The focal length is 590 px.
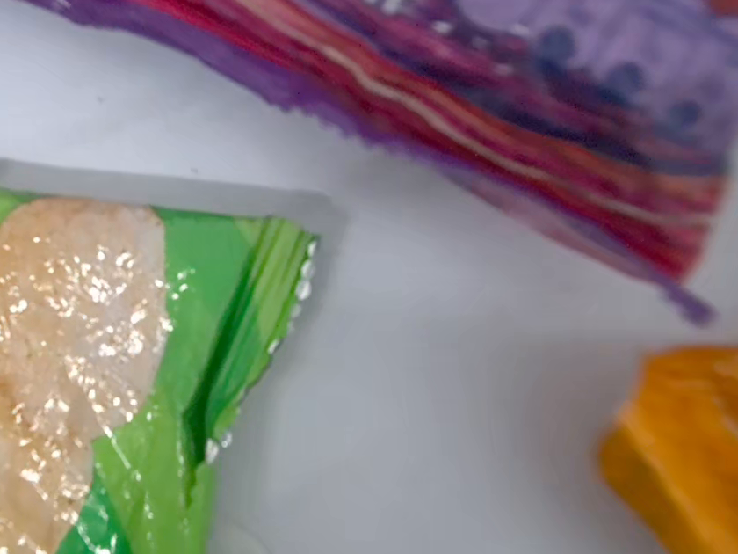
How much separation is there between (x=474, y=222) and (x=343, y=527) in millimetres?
52

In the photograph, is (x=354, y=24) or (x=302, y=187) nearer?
(x=354, y=24)

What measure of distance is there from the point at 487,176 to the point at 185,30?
0.04 metres

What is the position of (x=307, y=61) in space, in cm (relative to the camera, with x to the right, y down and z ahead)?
(-0.9, -2.8, 8.4)

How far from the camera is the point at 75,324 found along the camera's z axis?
0.283 feet

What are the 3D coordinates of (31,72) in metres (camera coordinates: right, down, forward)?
(-0.059, -0.035, 0.094)

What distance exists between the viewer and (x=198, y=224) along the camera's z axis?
0.09 meters

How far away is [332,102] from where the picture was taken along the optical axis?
8.0cm

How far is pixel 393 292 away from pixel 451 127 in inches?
1.12

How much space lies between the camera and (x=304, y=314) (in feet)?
0.33

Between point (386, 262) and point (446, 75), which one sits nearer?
point (446, 75)

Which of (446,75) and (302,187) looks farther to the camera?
(302,187)

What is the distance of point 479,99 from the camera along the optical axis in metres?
0.08

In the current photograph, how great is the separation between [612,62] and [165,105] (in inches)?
2.49

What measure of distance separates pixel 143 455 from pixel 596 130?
0.242ft

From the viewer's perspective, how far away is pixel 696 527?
0.08m

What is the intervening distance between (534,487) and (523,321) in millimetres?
25

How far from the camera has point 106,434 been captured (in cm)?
8.6

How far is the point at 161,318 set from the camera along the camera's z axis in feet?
0.29

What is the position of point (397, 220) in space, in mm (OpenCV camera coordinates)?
(3, -9, 103)

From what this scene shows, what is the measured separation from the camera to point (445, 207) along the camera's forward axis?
0.339ft
